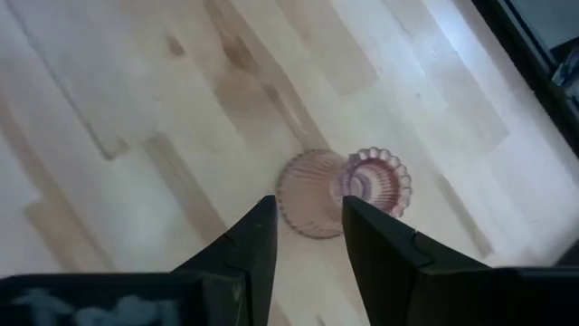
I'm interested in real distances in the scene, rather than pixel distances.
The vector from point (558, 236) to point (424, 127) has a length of 16 cm.
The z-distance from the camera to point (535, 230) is 26 cm.
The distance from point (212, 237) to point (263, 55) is 15 cm.
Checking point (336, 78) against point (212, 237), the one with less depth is point (212, 237).
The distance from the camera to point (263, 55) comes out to 24 cm.
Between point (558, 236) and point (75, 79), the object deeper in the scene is point (558, 236).
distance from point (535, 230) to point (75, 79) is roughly 40 cm
